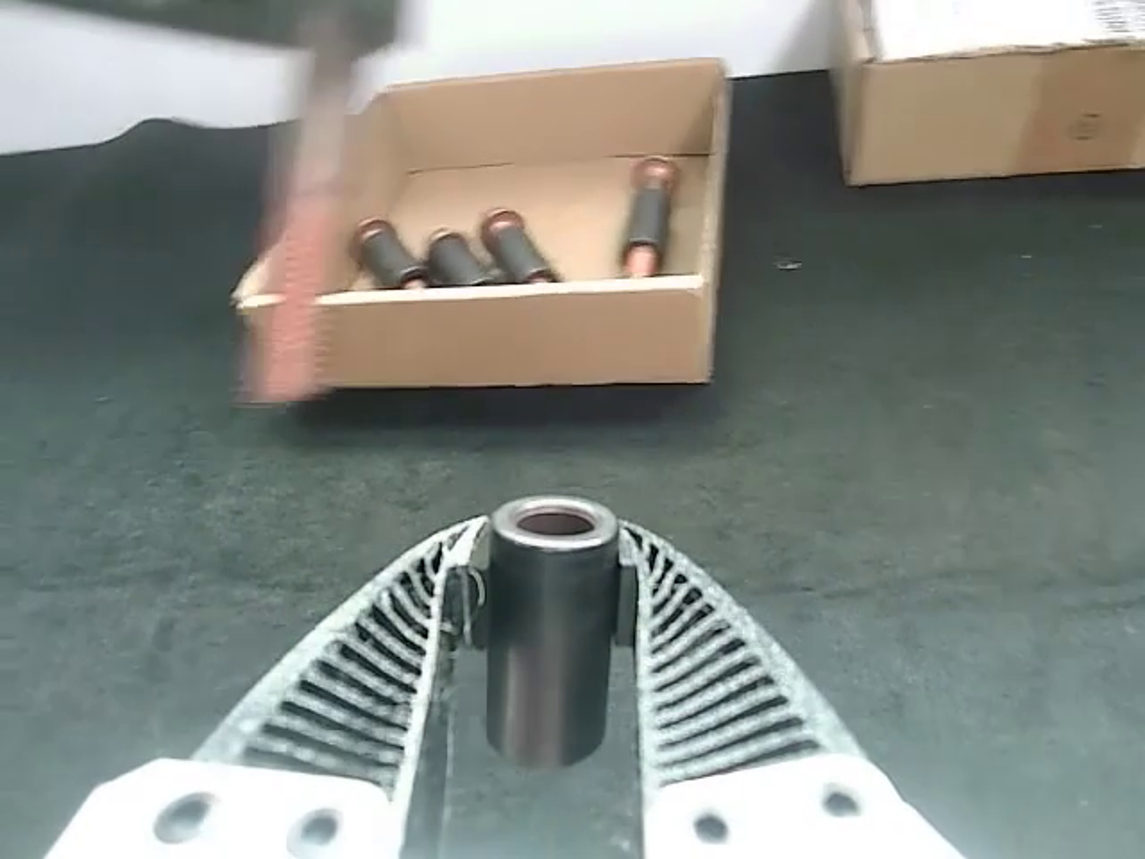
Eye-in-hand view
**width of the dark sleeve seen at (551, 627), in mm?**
Approximately 20 millimeters.

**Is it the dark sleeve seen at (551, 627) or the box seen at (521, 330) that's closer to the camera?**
The dark sleeve.

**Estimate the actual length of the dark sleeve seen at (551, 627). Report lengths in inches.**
Approximately 1.6 inches.

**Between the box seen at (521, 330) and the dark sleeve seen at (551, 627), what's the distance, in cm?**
Approximately 15.9 centimeters.

